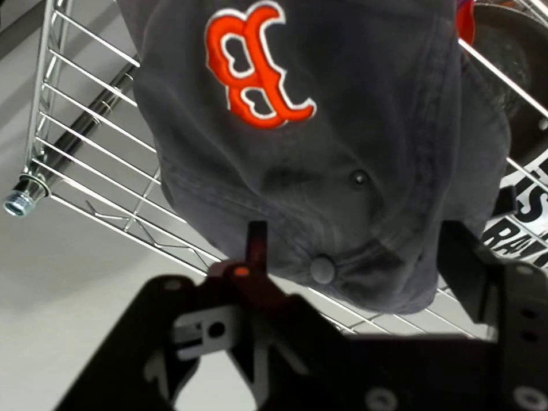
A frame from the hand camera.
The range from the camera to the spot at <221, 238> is 229 millimeters.
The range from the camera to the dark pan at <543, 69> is 476 millimeters.
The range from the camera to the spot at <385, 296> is 200 millimeters.
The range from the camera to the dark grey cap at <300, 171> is 191 millimeters.
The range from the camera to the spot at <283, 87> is 169 millimeters.
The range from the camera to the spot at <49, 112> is 311 millimeters.
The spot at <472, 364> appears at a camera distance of 87 millimeters.
